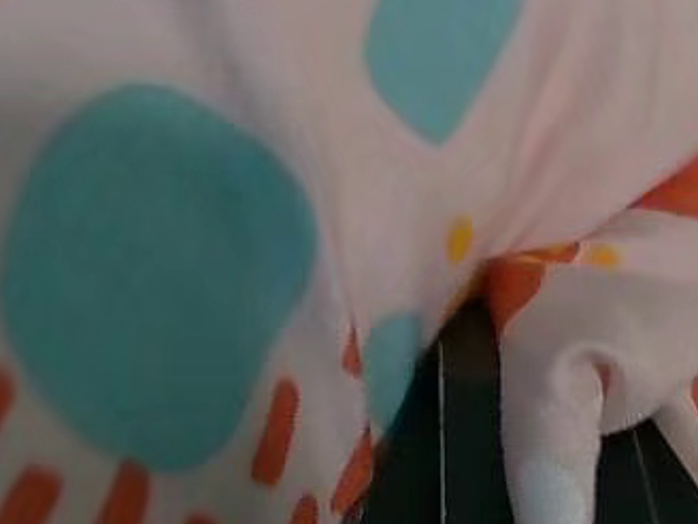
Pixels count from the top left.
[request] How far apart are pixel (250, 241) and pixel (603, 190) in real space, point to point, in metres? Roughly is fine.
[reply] 0.05 m.
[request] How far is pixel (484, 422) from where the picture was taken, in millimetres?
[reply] 73 mm.
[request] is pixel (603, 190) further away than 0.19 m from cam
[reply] No.
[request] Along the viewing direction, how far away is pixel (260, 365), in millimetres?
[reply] 75 mm.
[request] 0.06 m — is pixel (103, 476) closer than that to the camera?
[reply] No.
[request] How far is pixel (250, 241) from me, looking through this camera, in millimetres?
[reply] 74 mm.
